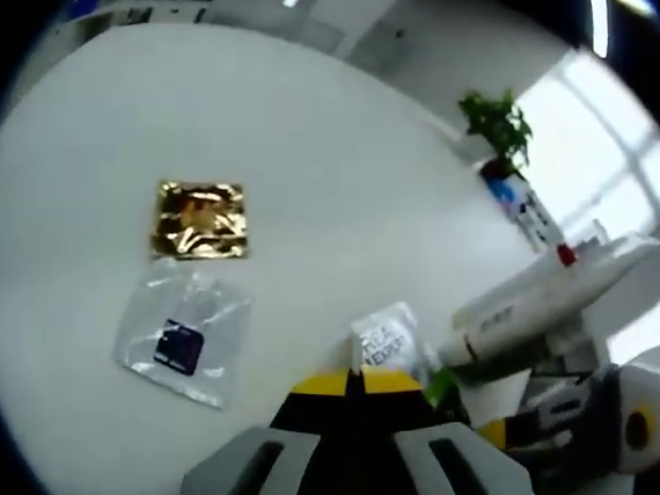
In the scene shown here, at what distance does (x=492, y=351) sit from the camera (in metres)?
0.132

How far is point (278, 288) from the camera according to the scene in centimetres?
14.2

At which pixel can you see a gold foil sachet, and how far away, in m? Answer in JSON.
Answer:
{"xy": [198, 219], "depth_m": 0.139}

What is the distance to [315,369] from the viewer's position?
0.122 m

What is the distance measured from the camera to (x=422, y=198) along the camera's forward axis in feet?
1.053

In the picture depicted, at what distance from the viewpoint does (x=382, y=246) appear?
214 millimetres

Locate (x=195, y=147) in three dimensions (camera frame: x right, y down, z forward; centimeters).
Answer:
(-11.2, -8.3, 17.0)

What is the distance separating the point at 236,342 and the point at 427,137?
0.715m

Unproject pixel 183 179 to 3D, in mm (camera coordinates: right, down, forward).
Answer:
(-105, -50, 149)

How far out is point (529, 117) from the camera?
1.401 meters

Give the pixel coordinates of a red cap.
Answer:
(567, 255)

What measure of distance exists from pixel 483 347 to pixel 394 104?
760 millimetres

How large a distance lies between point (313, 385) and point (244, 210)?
121 millimetres

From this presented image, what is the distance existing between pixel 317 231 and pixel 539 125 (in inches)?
94.75

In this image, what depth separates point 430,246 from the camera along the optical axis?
0.846 ft

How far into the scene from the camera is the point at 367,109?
466 mm

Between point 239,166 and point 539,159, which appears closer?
point 239,166

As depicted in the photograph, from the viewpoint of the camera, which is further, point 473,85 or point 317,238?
point 473,85

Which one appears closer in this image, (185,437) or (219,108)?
(185,437)

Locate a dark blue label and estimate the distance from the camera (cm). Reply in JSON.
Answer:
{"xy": [182, 340], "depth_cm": 9.8}
